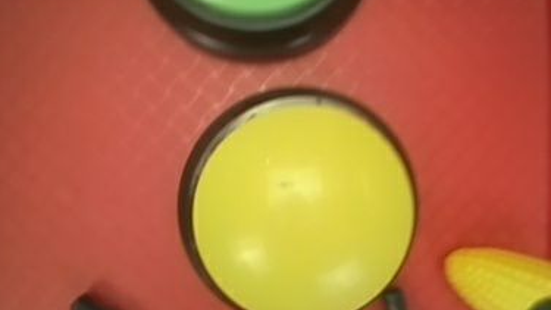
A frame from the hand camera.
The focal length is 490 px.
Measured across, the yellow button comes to 0.07 m.
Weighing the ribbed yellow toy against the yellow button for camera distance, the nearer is the yellow button.
